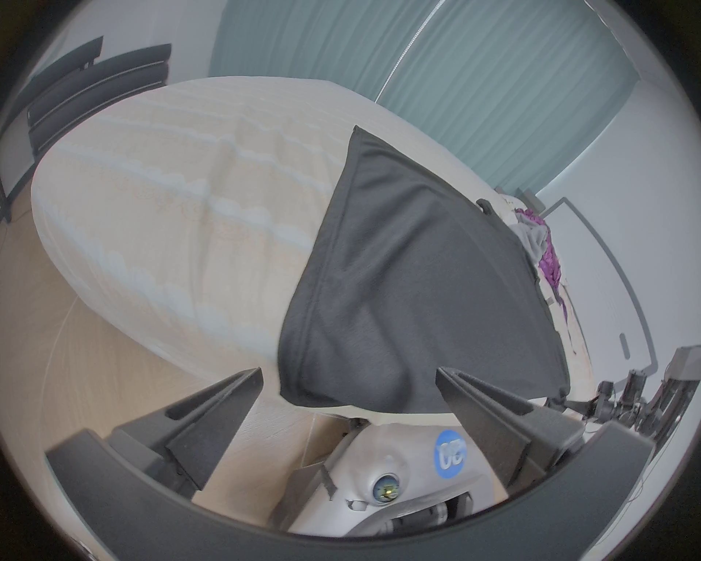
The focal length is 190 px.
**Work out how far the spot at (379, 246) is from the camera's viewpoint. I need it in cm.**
15.9 cm.

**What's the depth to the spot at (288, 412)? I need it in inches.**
15.7 in.

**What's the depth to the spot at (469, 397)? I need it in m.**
0.061 m.

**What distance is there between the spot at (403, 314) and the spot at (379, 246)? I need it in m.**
0.060 m.

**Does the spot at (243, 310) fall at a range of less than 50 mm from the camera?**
No.

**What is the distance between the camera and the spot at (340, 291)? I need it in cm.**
12.2 cm.

